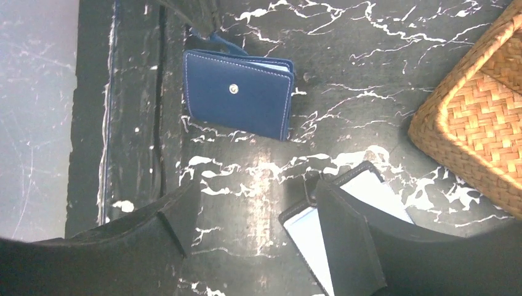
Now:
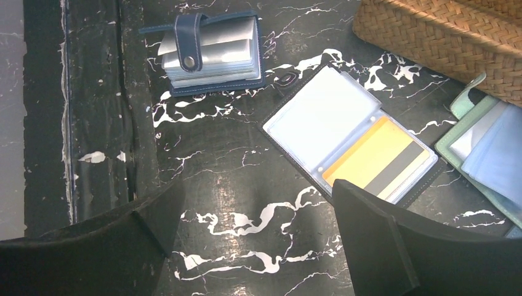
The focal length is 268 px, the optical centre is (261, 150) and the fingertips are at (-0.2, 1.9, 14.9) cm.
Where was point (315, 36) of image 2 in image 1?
[362, 127]
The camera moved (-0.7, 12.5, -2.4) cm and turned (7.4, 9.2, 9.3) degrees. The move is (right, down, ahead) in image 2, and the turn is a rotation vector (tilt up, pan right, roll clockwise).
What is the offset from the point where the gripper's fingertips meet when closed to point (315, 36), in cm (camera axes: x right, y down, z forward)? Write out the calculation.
Same point in image 1: (362, 127)
Lens distortion: small
Corrected for the turn = (362, 127) rotated by (-7.4, -9.2, -9.3) degrees = (313, 150)
Shift in y = 150 - 36 = 114 px
Pixels from centre = 150 - 150 = 0 px
Depth = (focal length * move down - pixels from centre * move ahead) / shift = (268 * 12.5 - 0 * (-2.4)) / 114 = (3350 - 0) / 114 = 3350 / 114 = 29.4 cm
Right of the camera = (x - centre x) * depth / focal length = (315 - 261) * 29.4 / 268 = 5.9 cm
Down from the camera = (y - centre y) * depth / focal length = (36 - 150) * 29.4 / 268 = -12.5 cm
Offset = (right, down, depth) - fingertips = (5.9, -12.5, 29.4) - (-0.2, 1.9, 14.9) = (6.1, -14.4, 14.5) cm
Would closing now pinch that exact spot? no
